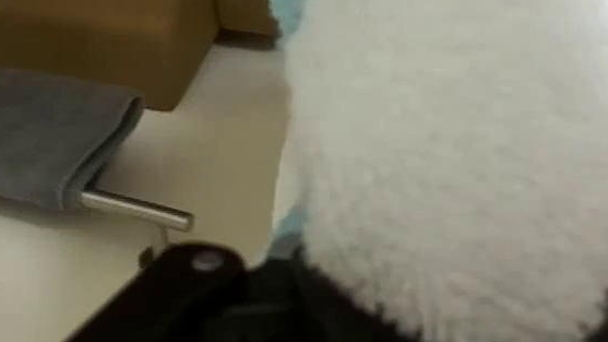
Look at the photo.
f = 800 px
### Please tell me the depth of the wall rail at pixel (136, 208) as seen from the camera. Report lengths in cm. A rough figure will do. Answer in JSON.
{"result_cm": 74}

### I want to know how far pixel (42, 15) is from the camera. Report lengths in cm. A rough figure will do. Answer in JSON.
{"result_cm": 96}

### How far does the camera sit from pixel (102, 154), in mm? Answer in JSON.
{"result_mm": 772}

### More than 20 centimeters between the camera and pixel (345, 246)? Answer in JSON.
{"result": false}

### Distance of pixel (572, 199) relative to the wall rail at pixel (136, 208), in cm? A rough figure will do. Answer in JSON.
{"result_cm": 65}

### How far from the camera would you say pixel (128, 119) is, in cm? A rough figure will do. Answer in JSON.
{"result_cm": 81}

